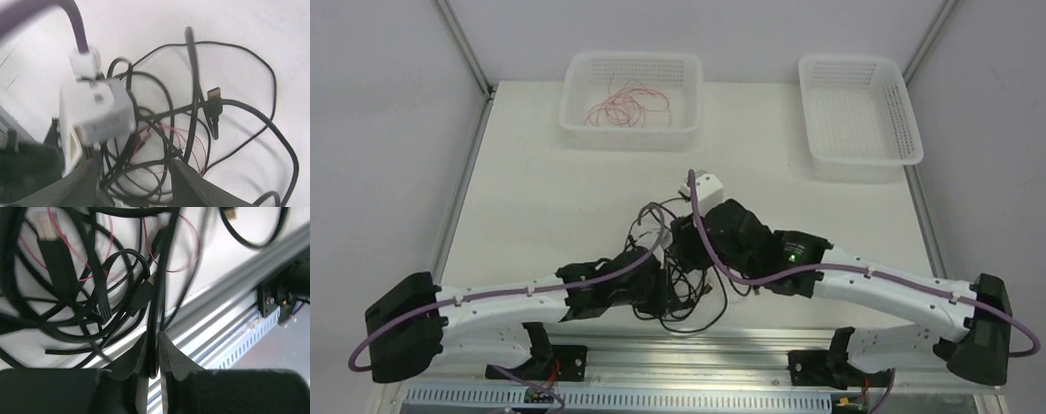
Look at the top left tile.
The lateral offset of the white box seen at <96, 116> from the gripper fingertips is twenty-four millimetres to the left.
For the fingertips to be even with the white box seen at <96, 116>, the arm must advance twenty-eight millimetres.
